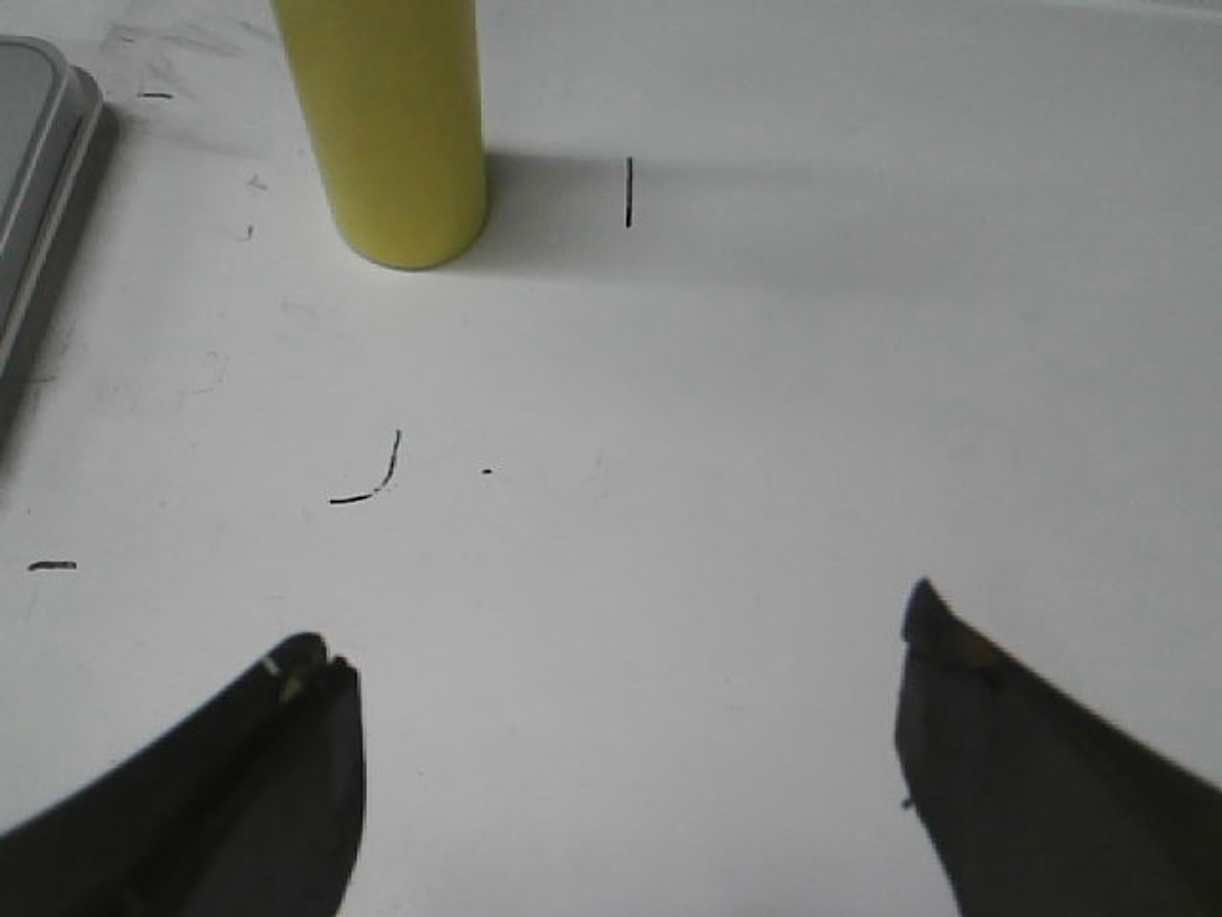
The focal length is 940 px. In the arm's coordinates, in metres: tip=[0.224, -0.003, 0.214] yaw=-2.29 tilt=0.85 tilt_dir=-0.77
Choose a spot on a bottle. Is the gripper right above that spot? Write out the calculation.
Bottle: pixel (384, 67)
Where the gripper would land: (594, 844)
Error right in the picture ~ -0.065 m
Error up in the picture ~ 0.210 m
Picture right, in the arm's axes = (cos(yaw), sin(yaw)) = (cos(-2.29), sin(-2.29)) = (-0.659, -0.752)
Picture up, in the arm's axes = (-sin(yaw), cos(yaw)) = (0.752, -0.659)
Move = error right * picture right + error up * picture up = -0.065 * (-0.659, -0.752) + 0.210 * (0.752, -0.659) = (0.201, -0.090) m
Goal = tip + move = (0.224, -0.003) + (0.201, -0.090) = (0.425, -0.093) m
Distance to move = sqrt(0.201**2 + (-0.090)**2) = 0.220 m
Lined up (within 0.02 m)? 0.220 >= 0.02, so no
